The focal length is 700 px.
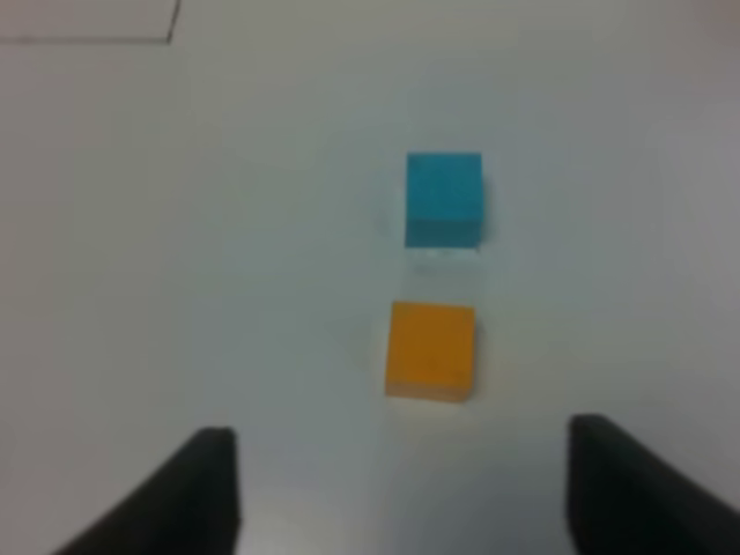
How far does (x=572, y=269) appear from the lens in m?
0.386

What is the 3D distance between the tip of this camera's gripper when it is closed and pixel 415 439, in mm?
235

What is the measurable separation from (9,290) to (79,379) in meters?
0.066

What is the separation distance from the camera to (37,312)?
37.3cm

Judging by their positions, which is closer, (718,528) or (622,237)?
(718,528)

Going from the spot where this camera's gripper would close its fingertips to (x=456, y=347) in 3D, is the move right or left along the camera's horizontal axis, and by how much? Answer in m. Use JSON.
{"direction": "right", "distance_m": 0.037}

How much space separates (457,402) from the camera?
355 millimetres

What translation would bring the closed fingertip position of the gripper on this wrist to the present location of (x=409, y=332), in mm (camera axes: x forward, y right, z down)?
(213, 15, -4)

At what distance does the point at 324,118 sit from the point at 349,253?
0.304 ft

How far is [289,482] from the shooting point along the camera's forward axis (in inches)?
13.34

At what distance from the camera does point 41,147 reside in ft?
1.367

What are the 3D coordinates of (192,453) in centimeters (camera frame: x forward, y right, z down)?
(10.5, -2.7, 2.6)

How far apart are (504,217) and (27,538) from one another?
28.9 cm

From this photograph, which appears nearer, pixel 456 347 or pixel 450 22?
pixel 456 347

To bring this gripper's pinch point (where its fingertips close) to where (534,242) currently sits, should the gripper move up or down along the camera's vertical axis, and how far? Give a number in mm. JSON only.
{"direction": "up", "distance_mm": 50}

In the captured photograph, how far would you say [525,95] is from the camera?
0.434 metres

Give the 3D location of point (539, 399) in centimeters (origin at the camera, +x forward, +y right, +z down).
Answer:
(35.7, 8.4, 6.1)

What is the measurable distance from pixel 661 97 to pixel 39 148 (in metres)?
0.373

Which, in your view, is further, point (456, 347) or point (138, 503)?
point (456, 347)

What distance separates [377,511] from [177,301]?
0.493ft

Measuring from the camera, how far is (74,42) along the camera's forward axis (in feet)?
1.482

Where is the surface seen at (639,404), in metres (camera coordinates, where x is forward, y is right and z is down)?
(0.356, 0.134, 0.063)

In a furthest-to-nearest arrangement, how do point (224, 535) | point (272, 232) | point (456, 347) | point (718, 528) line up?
point (272, 232)
point (456, 347)
point (224, 535)
point (718, 528)

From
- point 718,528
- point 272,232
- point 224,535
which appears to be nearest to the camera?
point 718,528

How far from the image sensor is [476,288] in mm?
382

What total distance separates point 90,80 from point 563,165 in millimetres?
291

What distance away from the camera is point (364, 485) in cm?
34.0
